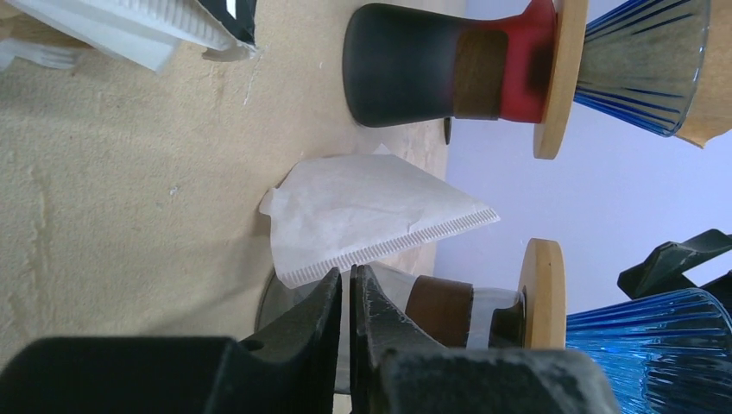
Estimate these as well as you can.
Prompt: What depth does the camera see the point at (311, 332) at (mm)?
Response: 81 mm.

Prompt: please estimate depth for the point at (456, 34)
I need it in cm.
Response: 23.5 cm.

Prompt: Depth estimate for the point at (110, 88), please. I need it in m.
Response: 0.108 m.

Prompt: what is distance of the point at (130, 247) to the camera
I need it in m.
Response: 0.121 m.

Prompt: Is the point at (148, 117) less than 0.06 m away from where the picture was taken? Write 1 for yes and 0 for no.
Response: 0

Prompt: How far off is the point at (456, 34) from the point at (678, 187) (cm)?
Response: 68.7 cm.

